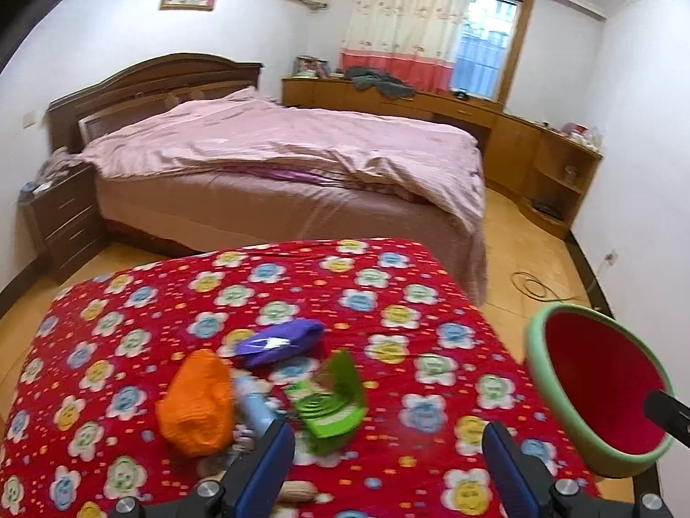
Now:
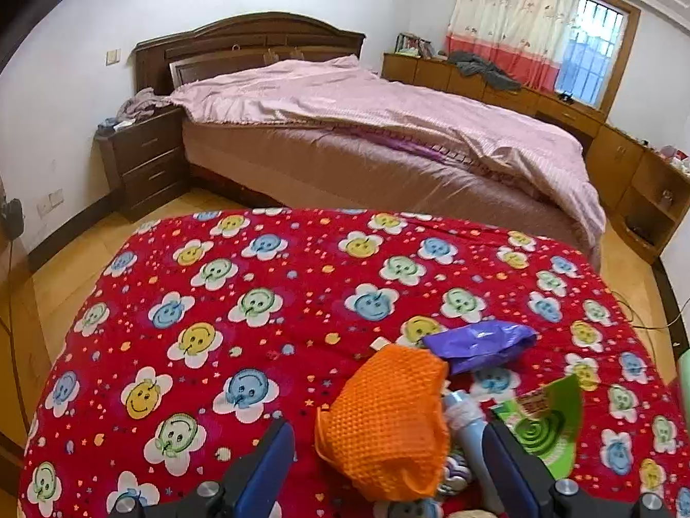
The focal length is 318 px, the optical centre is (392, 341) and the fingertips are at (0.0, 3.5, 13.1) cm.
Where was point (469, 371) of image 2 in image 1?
[267, 363]
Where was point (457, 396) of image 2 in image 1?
[246, 381]
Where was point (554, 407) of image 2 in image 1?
[338, 380]
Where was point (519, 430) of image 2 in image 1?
[303, 401]
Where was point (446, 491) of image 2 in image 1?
[239, 449]
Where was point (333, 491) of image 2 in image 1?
[173, 456]
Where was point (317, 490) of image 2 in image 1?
[163, 457]
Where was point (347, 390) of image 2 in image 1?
[172, 386]
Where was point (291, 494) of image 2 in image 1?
[149, 461]
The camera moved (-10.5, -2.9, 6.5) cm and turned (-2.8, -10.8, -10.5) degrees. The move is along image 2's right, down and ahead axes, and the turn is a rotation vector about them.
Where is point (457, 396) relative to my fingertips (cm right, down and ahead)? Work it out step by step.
Match in image 1: (246, 381)
Lens distortion: too large to triangulate
Depth ≈ 16.4 cm
Right of the camera = (x - centre x) * depth / focal length = (457 - 392) * 16.4 / 318 = 3.4 cm
Down from the camera = (y - centre y) * depth / focal length = (396 - 341) * 16.4 / 318 = 2.8 cm
From the fingertips = (right, down, depth) - fingertips = (3.4, 2.8, 16.4) - (0.0, 3.5, 13.1) = (3.4, -0.7, 3.3) cm
Between the fingers? no
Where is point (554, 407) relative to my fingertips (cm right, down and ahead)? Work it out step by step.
Match in image 1: (338, 380)
Lens distortion: too large to triangulate
Depth ≈ 18.4 cm
Right of the camera ≈ 10.5 cm
Down from the camera ≈ 4.3 cm
From the fingertips = (right, down, depth) - fingertips = (10.5, 4.3, 18.4) - (0.0, 3.5, 13.1) = (10.5, 0.8, 5.3) cm
Between the fingers? no
